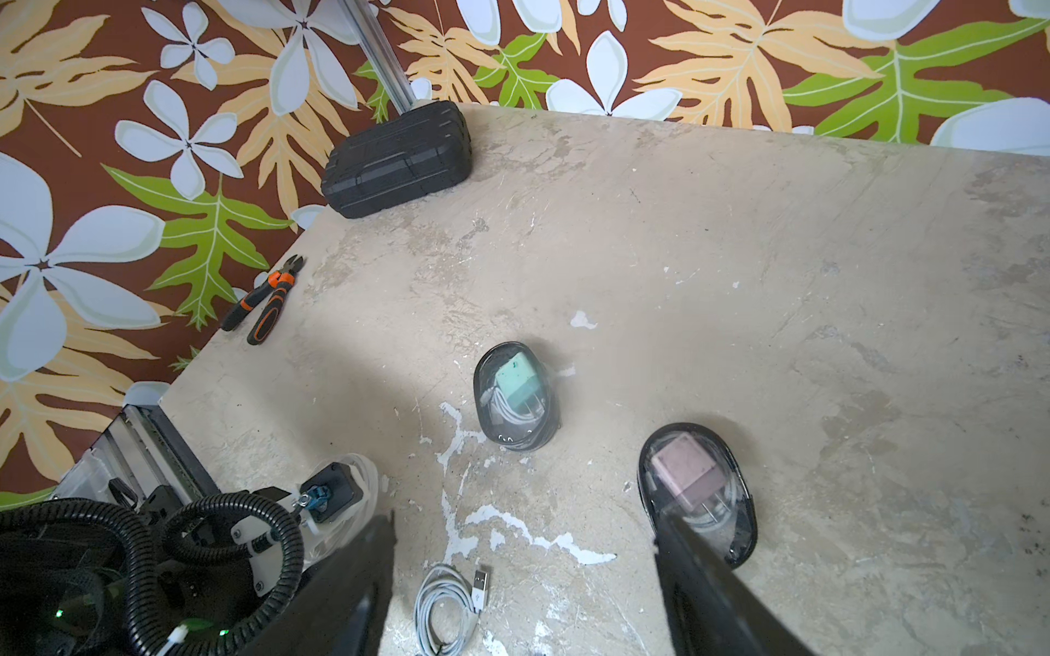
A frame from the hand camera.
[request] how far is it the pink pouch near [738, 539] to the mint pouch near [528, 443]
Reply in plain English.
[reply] Between the pink pouch near [738, 539] and the mint pouch near [528, 443], the distance is 176 mm.
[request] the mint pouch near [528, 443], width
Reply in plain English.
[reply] The span of the mint pouch near [528, 443] from edge to edge is 81 mm.
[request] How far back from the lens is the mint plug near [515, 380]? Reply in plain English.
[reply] Relative to the camera, the mint plug near [515, 380] sits at a depth of 376 mm.
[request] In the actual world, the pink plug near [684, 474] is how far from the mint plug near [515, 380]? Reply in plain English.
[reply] Straight-line distance, the pink plug near [684, 474] to the mint plug near [515, 380]: 170 mm.
